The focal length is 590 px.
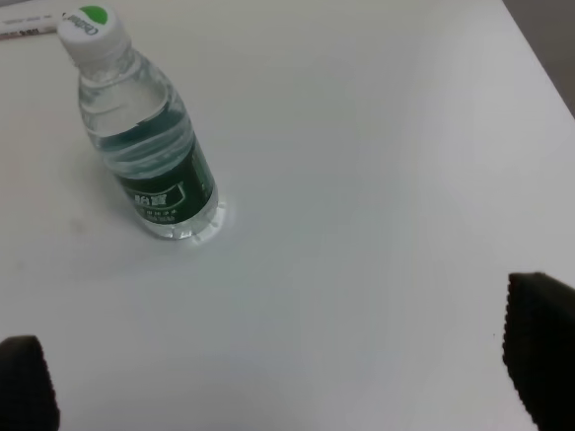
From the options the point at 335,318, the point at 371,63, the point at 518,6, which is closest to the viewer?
the point at 335,318

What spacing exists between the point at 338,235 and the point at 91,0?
40.6 centimetres

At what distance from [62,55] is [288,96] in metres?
0.235

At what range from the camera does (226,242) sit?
0.431 m

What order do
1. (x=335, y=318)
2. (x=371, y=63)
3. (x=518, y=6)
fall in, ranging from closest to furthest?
(x=335, y=318) < (x=371, y=63) < (x=518, y=6)

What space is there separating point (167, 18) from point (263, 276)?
13.29 inches

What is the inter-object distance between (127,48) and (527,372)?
277 millimetres

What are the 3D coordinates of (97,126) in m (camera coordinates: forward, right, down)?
(0.333, -0.106, -0.049)

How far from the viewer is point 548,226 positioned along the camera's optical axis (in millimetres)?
416

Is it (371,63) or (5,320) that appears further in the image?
(371,63)

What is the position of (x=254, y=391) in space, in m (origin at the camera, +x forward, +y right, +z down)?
(0.360, -0.020, 0.106)

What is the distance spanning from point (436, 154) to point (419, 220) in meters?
0.068

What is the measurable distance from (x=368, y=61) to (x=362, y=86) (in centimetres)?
3.4

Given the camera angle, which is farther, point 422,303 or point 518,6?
point 518,6

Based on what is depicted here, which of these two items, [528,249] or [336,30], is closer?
[528,249]

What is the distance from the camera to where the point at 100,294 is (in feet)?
1.352

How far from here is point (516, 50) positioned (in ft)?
1.756

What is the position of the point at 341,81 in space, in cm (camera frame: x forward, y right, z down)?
(53.2, 4.9, -12.0)

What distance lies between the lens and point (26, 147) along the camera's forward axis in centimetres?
51.1

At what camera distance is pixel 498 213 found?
0.426m

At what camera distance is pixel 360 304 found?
0.390 metres

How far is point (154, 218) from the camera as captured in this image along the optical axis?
0.404 meters

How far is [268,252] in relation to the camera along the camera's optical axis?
42.2 centimetres
